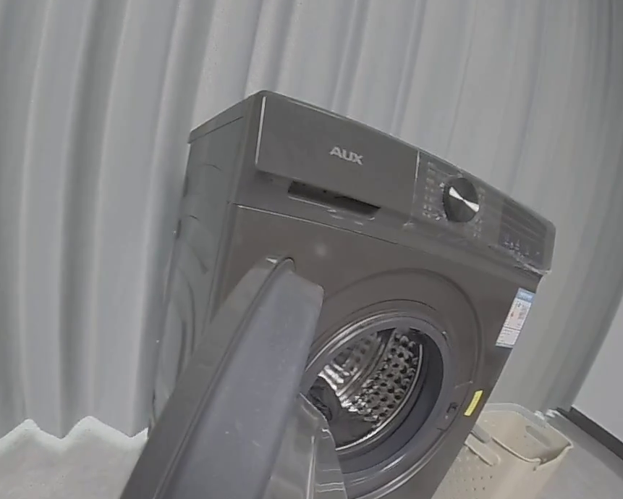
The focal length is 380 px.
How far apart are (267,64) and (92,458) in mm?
1099

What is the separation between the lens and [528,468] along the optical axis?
0.82 metres

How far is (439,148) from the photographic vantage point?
1.21 metres

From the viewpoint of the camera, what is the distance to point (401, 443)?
2.138 ft

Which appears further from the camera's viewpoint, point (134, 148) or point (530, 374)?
point (530, 374)

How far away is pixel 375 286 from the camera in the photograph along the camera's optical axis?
51.5 centimetres

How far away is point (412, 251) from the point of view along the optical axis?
20.41 inches

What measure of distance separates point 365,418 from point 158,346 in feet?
1.75

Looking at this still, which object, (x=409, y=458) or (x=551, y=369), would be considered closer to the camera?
(x=409, y=458)

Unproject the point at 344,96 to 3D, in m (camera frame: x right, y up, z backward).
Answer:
(0.096, 0.398, -1.008)

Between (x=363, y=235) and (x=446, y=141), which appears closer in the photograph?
(x=363, y=235)

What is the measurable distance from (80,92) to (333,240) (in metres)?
0.65

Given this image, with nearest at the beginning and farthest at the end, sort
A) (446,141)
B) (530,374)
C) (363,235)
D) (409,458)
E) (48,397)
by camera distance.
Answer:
(363,235) → (409,458) → (48,397) → (446,141) → (530,374)

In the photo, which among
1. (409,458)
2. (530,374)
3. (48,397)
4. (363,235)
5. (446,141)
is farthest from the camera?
(530,374)

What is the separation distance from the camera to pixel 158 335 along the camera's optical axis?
2.848 feet

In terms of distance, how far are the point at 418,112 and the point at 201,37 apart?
2.136 feet

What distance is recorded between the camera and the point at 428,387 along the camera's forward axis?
660mm

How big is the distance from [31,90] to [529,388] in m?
2.47

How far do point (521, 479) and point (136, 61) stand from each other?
135.7cm

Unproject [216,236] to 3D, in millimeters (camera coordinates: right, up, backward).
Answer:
(-110, 18, -440)

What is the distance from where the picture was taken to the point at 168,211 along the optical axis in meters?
0.83

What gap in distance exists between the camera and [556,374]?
203.7 centimetres

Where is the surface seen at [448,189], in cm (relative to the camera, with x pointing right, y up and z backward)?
(18.2, 8.4, -51.8)
